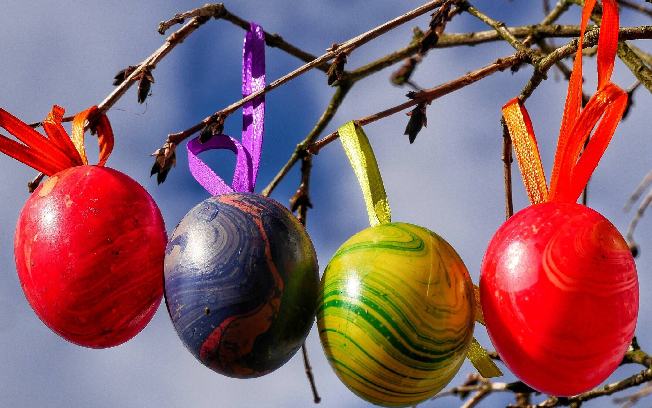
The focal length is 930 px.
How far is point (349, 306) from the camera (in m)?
0.255
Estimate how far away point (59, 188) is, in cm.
29.3
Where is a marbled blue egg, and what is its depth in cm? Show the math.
Location: (240, 284)
Edges: (233, 192), (250, 377)
Span in pixels = sqrt((250 - 233)^2 + (377 - 192)^2) = 186 px
Real span: about 5.3 cm
Distance = focal length * real span / span in pixels = 930 * 5.3 / 186 = 26.5 cm
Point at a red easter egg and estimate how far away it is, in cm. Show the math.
Location: (559, 296)
Edges: (550, 202), (568, 394)
Span in pixels = sqrt((568 - 550)^2 + (394 - 202)^2) = 193 px
Real span: about 5.2 cm
Distance = focal length * real span / span in pixels = 930 * 5.2 / 193 = 25.1 cm
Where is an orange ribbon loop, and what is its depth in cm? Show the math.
Location: (526, 150)
Edges: (512, 99), (540, 201)
Span in pixels = sqrt((540 - 512)^2 + (201 - 99)^2) = 106 px
Real span: about 3.2 cm
Distance = focal length * real span / span in pixels = 930 * 3.2 / 106 = 28.1 cm
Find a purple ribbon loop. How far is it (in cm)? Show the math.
Location: (249, 127)
Edges: (219, 194), (261, 27)
Span in pixels = sqrt((261 - 219)^2 + (194 - 27)^2) = 172 px
Real span: about 5.9 cm
Distance = focal length * real span / span in pixels = 930 * 5.9 / 172 = 31.9 cm
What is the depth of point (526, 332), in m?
0.250
